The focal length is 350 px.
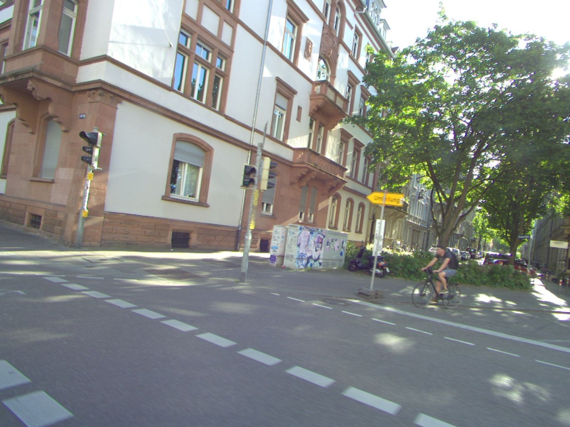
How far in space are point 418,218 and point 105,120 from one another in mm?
40795

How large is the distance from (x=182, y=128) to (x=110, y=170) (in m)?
3.23

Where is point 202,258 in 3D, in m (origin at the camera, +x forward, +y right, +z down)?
(12.55, -2.90, 1.53)

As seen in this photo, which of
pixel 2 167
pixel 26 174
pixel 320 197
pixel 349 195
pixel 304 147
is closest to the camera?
pixel 26 174

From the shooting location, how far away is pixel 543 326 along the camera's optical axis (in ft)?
30.2

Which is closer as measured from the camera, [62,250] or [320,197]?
[62,250]

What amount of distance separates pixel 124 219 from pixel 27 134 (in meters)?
5.49

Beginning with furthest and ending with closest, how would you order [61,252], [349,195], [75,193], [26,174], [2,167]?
[349,195], [2,167], [26,174], [75,193], [61,252]

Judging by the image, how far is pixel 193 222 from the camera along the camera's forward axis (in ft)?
47.1

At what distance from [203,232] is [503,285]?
14981 millimetres

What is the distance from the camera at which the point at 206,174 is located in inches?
585

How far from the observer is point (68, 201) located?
11.0 metres

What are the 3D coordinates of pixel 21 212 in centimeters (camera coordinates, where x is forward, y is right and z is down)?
(1311, -945, -2)

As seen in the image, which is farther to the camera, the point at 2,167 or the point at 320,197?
the point at 320,197

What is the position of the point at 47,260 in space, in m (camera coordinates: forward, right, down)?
(8.52, -5.58, 1.07)

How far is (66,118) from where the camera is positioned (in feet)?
38.9

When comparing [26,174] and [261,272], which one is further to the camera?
[26,174]

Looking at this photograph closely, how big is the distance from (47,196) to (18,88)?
3.54 metres

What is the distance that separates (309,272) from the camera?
13.0 m

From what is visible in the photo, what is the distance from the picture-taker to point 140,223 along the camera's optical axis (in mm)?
12376

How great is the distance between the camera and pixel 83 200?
414 inches

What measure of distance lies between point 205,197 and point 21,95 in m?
7.09

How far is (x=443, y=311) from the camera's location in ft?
31.3
